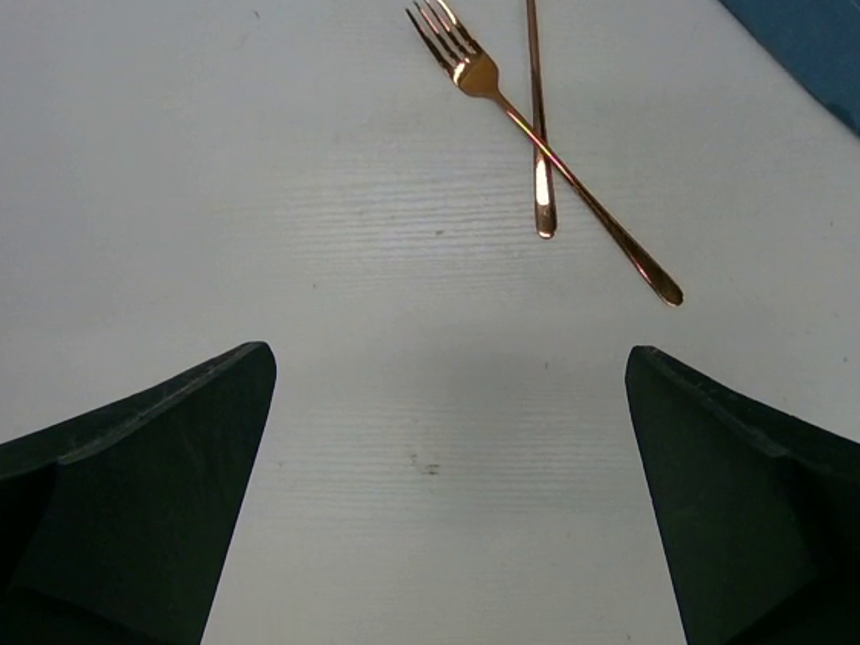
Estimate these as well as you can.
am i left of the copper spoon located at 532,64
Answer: Yes
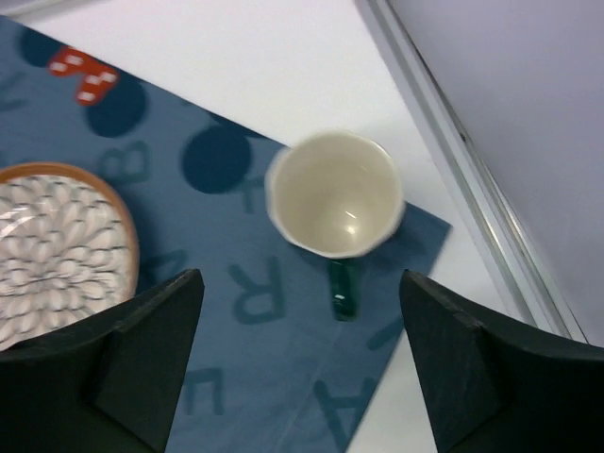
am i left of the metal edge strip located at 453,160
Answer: Yes
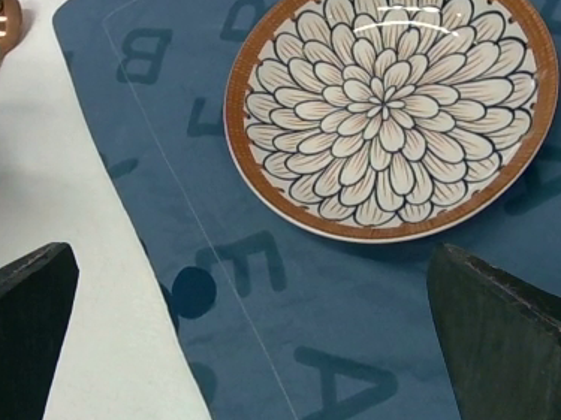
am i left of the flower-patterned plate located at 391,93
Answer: Yes
